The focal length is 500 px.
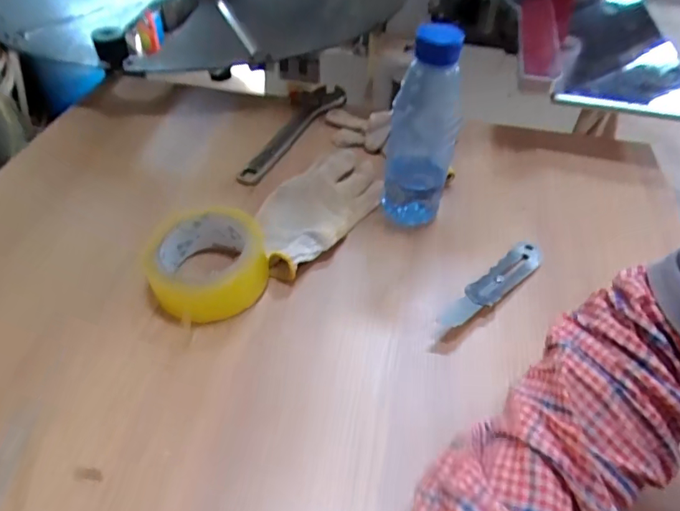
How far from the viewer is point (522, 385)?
32.3cm

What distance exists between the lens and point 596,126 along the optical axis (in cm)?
101.4

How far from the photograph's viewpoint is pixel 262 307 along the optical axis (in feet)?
1.520

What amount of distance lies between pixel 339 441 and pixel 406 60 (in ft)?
3.384

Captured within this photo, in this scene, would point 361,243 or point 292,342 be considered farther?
point 361,243

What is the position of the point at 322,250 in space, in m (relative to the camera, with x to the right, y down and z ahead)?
(-0.018, -0.005, 0.494)

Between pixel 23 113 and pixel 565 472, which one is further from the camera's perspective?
pixel 23 113

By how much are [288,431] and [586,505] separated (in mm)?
224

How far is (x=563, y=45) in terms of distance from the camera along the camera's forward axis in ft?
3.741

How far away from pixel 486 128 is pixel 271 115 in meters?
0.289

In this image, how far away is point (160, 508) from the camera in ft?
1.182

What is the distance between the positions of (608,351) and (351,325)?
0.227m

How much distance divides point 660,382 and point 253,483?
28.4 cm

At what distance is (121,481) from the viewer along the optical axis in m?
0.359

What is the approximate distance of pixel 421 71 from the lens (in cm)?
44.1

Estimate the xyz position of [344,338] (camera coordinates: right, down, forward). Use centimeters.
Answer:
(0.4, 7.6, 45.6)

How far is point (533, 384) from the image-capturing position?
31.4cm

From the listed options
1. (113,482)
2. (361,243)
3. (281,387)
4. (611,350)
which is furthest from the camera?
(361,243)

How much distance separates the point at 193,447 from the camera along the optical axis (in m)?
0.383

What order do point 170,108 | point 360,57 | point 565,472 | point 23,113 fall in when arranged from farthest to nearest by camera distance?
1. point 23,113
2. point 360,57
3. point 170,108
4. point 565,472

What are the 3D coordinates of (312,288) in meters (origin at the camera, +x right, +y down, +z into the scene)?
(-0.027, 0.032, 0.480)

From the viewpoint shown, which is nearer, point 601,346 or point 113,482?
point 601,346

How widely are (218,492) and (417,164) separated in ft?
1.190
